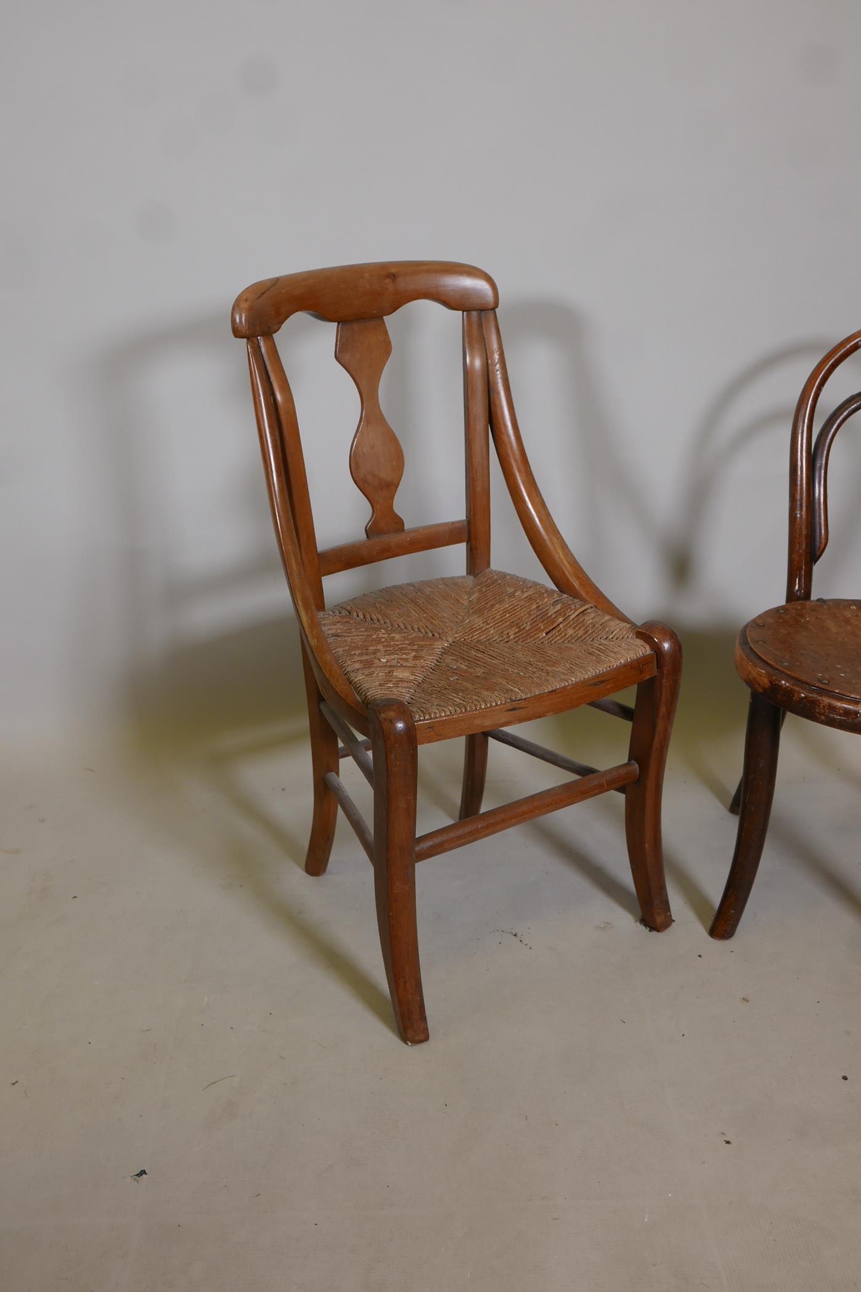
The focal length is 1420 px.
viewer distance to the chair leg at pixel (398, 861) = 1.65 meters.
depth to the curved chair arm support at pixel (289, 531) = 1.76 meters.
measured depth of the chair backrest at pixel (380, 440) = 1.88 meters.
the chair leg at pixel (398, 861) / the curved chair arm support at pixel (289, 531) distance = 0.43 meters.
